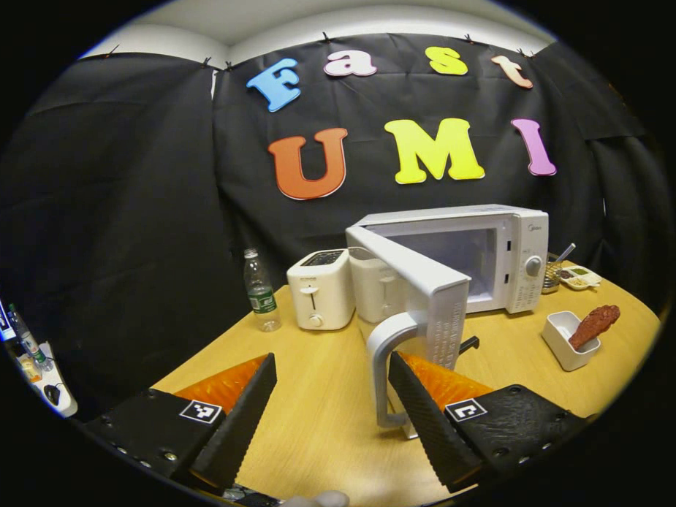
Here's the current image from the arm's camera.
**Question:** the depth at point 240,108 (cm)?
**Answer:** 75.5 centimetres

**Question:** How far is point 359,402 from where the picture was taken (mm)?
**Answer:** 263 millimetres

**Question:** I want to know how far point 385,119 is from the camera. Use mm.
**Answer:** 720 millimetres

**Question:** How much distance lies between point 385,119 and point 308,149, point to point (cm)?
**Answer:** 31.6 centimetres

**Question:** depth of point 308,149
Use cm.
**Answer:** 78.1 centimetres

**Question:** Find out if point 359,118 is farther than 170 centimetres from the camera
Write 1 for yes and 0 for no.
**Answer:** 0

